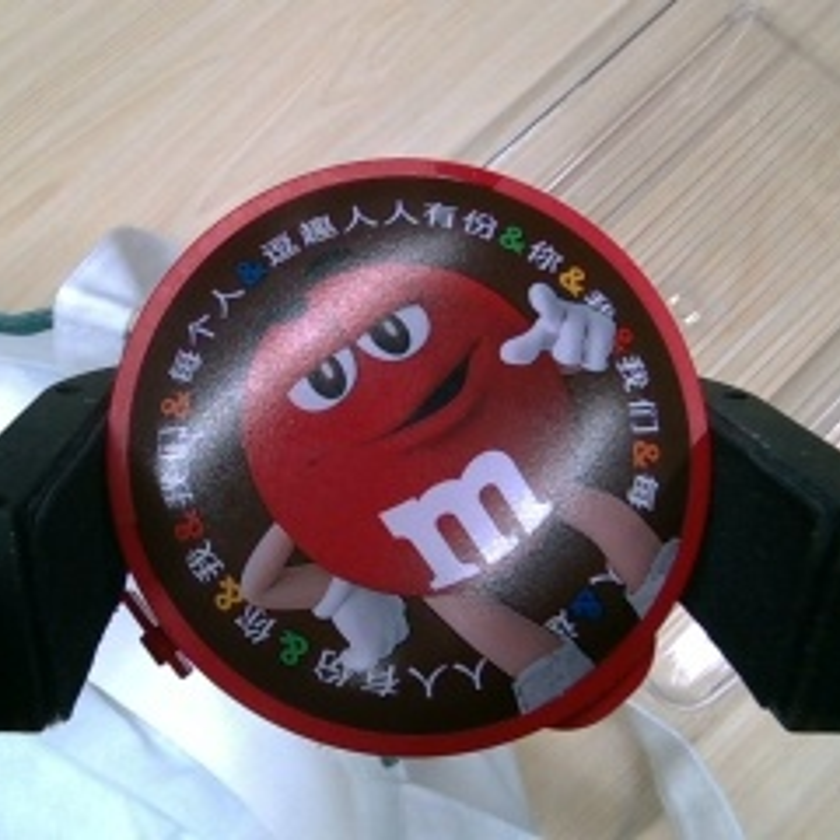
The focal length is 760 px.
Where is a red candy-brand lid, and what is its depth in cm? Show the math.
Position in the image: (407, 463)
Endpoints: (110, 458), (705, 458)
Size in pixels = 705 - 110 = 595 px
Real size ~ 6.7 cm
Depth = focal length * real size / size in pixels = 760 * 6.7 / 595 = 8.6 cm
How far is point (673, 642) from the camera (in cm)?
28.1
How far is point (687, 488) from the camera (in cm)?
8.5
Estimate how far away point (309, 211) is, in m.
0.086
